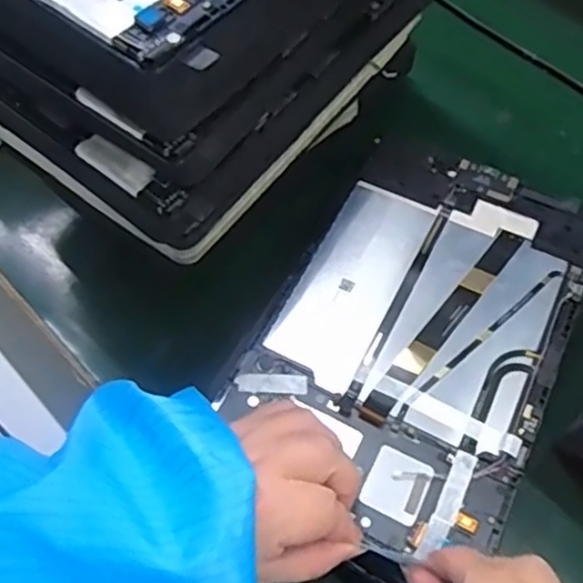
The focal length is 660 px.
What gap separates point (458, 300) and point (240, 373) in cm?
13.0

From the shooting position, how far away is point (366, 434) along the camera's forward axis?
33.5 cm

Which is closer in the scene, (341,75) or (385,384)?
(385,384)

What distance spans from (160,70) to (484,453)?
0.754 ft

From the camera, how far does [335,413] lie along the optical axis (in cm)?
34.0

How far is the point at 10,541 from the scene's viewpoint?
23.7 centimetres

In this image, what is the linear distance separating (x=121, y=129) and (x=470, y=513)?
9.42 inches

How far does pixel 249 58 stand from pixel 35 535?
211 mm

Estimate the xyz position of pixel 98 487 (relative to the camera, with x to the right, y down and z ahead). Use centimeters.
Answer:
(-7.4, 7.6, 25.2)

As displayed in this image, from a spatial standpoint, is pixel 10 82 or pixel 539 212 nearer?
pixel 10 82

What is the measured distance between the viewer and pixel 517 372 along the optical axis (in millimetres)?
351

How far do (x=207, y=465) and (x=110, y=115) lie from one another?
161 millimetres

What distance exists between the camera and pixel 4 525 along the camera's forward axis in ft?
0.776

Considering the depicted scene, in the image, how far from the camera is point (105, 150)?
12.90 inches

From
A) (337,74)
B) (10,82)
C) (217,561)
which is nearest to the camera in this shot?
(217,561)

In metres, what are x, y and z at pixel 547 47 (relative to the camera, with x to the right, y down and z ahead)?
(0.236, -0.225, 0.623)

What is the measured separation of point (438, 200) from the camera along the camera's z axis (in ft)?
1.334

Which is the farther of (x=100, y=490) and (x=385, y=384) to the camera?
(x=385, y=384)

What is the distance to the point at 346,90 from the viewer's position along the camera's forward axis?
403 millimetres

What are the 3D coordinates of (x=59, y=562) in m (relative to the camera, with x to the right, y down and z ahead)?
(-0.084, 0.099, 0.238)

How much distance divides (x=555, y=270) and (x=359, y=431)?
150 mm

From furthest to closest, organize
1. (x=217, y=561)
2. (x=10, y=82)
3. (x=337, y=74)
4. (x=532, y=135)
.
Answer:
(x=532, y=135), (x=337, y=74), (x=10, y=82), (x=217, y=561)

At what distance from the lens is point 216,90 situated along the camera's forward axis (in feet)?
0.926
